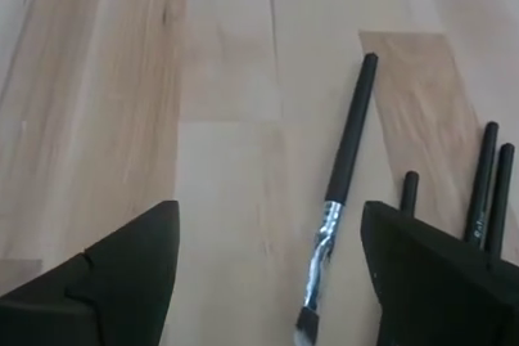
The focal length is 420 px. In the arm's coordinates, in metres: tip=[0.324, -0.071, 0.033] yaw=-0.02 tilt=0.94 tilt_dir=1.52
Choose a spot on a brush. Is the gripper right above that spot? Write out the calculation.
Brush: at (306, 335)
Where the gripper would land: (266, 272)
Gap right in the image ≈ 0.012 m
Gap up in the image ≈ -0.021 m
Image right, in the arm's axes = (cos(yaw), sin(yaw)) = (cos(-0.02), sin(-0.02)) = (1.000, -0.020)
Image up, in the arm's axes = (-sin(yaw), cos(yaw)) = (0.020, 1.000)
Move = gap right × image right + gap up × image up = 0.012 × (1.000, -0.020) + (-0.021) × (0.020, 1.000) = (0.012, -0.021) m
New position = tip + move = (0.324, -0.071) + (0.012, -0.021) = (0.336, -0.092) m
Distance to move = √(0.012² + (-0.021)²) = 0.024 m
Lined up (within 0.02 m)? 0.024 ≥ 0.02, so no
